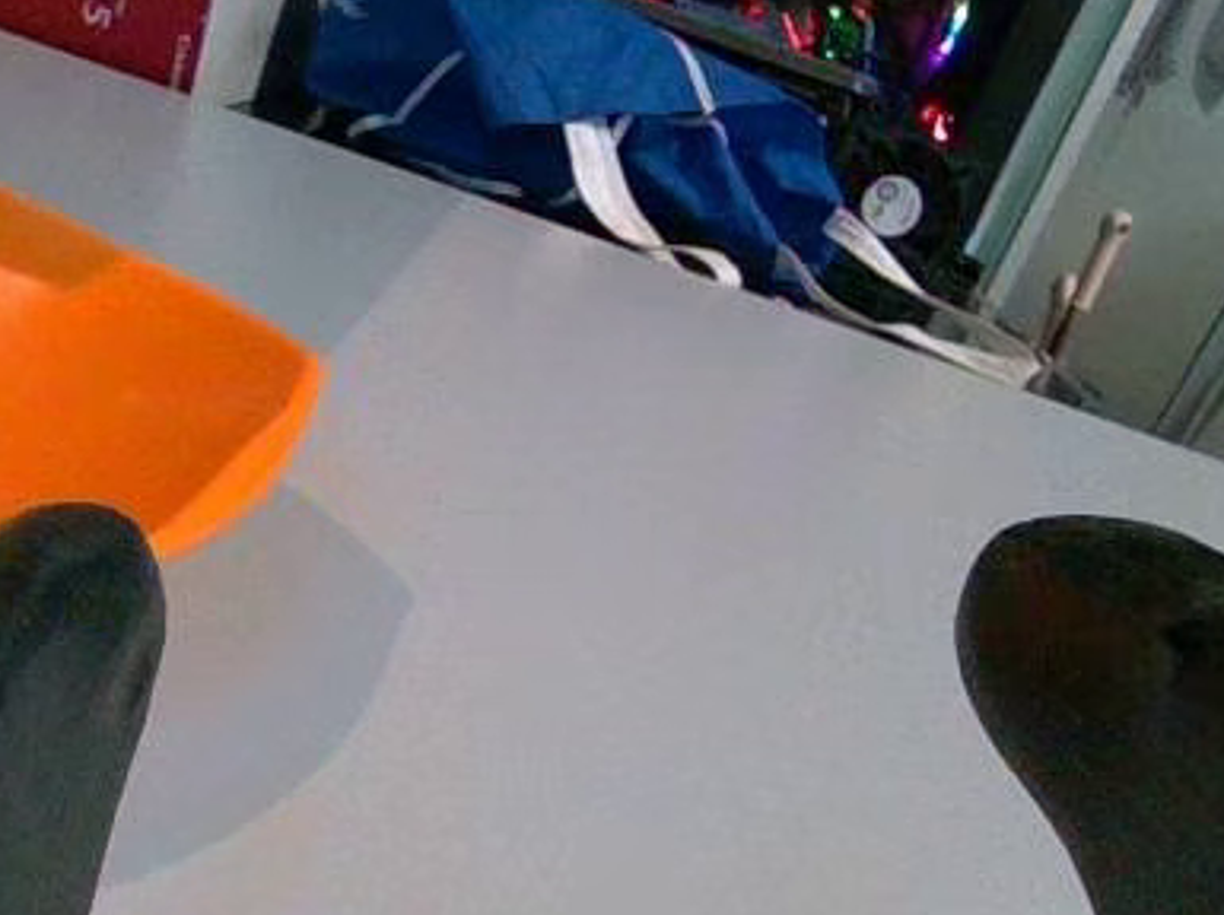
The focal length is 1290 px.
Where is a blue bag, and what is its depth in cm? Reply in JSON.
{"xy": [522, 87], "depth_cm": 80.6}
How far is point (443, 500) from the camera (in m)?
0.355
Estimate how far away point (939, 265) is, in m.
1.022
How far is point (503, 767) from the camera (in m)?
0.254
